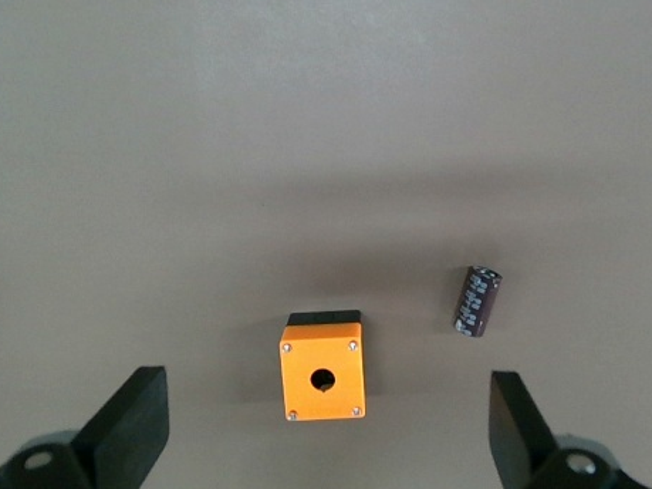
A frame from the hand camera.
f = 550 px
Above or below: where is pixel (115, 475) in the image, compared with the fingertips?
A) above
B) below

B

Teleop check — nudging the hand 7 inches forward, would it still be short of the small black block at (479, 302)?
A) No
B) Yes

B

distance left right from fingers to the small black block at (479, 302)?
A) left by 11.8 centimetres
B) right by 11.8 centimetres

B

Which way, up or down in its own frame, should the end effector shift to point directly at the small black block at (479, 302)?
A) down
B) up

A

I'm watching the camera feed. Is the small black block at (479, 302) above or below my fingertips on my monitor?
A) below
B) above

B

